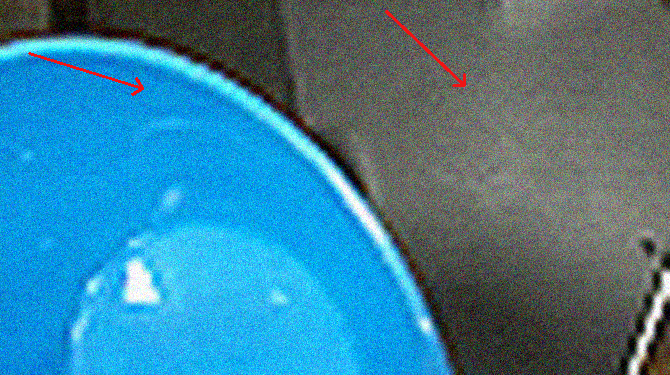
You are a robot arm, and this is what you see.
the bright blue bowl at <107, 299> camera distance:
202 mm.
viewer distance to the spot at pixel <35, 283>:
194 mm.
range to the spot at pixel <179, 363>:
194 mm.
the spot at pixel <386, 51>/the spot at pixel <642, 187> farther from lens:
The spot at pixel <386, 51>.
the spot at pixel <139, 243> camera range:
201 mm.
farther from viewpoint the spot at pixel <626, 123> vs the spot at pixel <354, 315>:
The spot at pixel <626, 123>.
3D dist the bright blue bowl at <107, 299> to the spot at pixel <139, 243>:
18 mm.
